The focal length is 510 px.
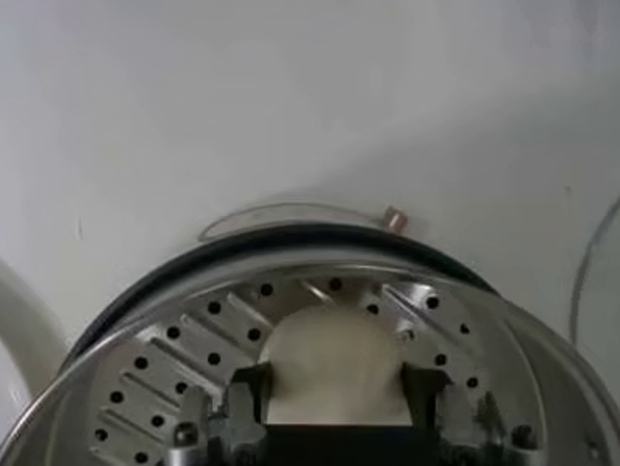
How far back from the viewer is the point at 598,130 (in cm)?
41.8

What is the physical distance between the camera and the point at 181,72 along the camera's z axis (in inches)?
14.64

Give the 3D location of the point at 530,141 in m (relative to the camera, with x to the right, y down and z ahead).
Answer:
(0.177, -0.073, 0.413)

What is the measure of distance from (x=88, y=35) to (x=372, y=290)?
0.27 m

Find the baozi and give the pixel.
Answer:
(336, 360)

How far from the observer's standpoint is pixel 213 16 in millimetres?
368

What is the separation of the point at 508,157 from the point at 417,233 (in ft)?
0.31

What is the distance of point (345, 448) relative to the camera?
0.498 feet

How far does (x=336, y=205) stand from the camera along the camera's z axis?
1.320 feet

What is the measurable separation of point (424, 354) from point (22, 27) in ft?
1.12

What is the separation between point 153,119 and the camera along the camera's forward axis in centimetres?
37.5

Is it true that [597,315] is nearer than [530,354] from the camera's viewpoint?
No

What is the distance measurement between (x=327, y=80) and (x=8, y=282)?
28.3cm

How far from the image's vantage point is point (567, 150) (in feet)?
1.37

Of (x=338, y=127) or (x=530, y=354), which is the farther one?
(x=338, y=127)

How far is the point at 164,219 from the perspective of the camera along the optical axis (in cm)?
38.9

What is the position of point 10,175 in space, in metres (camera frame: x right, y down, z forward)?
(-0.216, -0.041, 0.370)

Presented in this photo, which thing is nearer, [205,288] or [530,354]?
[205,288]
